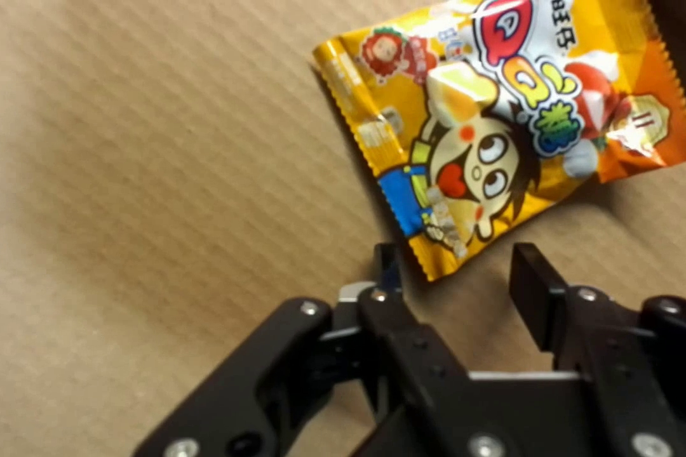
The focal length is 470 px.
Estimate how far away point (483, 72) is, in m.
0.15
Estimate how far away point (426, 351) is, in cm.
9.5
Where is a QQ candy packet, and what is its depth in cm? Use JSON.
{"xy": [504, 115], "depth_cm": 15.5}
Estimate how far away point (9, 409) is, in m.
0.16
